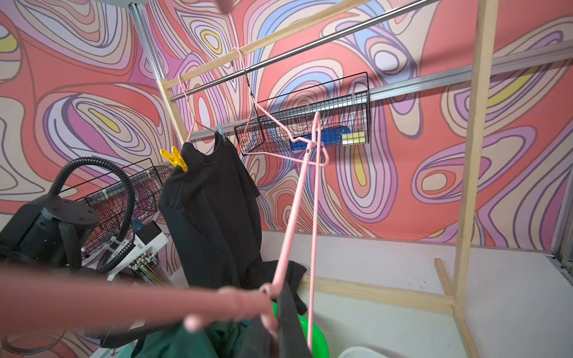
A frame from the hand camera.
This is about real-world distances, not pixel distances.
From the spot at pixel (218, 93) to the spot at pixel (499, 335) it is 99 centimetres.
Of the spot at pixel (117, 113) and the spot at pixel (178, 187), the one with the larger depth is the spot at pixel (117, 113).
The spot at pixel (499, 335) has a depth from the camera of 39 centimetres.
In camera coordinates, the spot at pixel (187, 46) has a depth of 77 centimetres.
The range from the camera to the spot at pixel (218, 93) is 80 centimetres.
